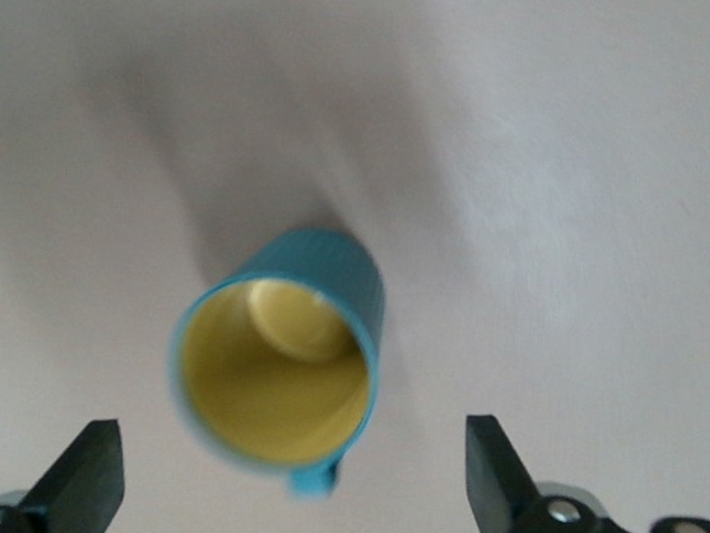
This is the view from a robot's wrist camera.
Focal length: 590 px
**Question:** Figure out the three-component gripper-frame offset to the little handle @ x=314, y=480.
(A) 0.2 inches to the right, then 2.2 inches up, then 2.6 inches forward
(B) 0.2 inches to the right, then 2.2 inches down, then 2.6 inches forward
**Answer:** B

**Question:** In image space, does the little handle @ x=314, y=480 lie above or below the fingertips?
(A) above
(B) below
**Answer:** B

